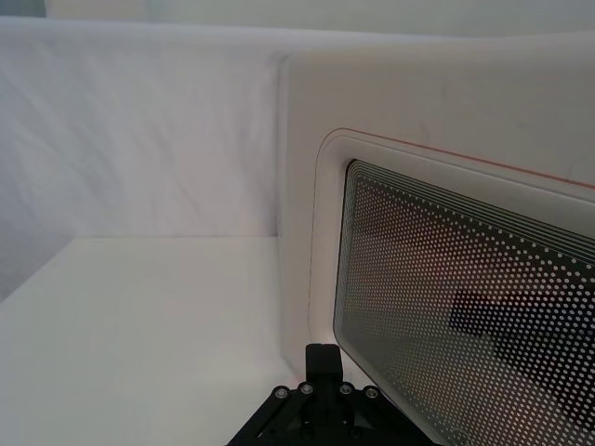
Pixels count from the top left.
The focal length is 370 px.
camera depth of pixel <244, 384> = 31.0 cm
pixel <46, 75> distance from viewpoint = 46.0 cm
measured depth of pixel <56, 300> = 39.8 cm
pixel <4, 255> depth (from camera) = 53.8 cm
d(pixel <207, 219>, pixel <56, 300>) = 22.6 cm
dist pixel <244, 384> to pixel <46, 75> = 44.8 cm
pixel <207, 219> observed depth = 56.4 cm
more distant: pixel <50, 264> or pixel <412, 220> = pixel <50, 264>
